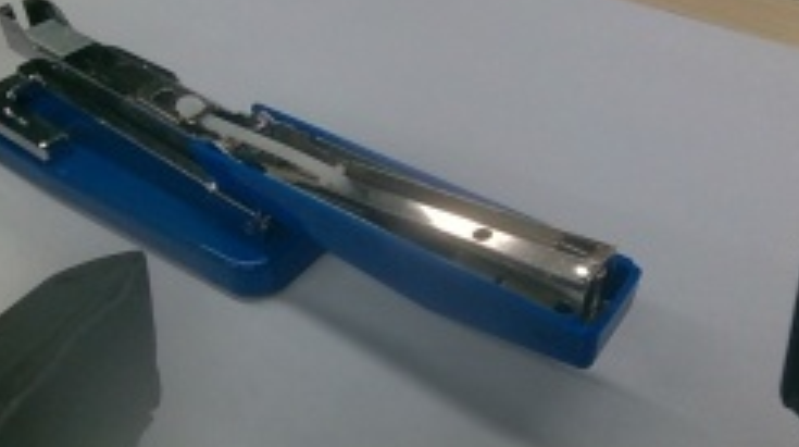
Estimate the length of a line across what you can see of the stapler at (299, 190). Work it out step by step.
Physical size ≈ 4.6 cm
Edges: (254, 295), (325, 131)
Size in the image = √((325 - 254)² + (295 - 131)²) = 179 px
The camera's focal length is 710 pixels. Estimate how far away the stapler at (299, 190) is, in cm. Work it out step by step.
Depth = focal length · physical size / size in the image = 710 · 4.6 / 179 = 18.2 cm
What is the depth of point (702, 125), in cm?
24.2
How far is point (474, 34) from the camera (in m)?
0.29
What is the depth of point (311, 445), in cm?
15.4
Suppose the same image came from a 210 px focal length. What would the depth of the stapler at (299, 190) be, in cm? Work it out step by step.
Depth = focal length · physical size / size in the image = 210 · 4.6 / 179 = 5.4 cm
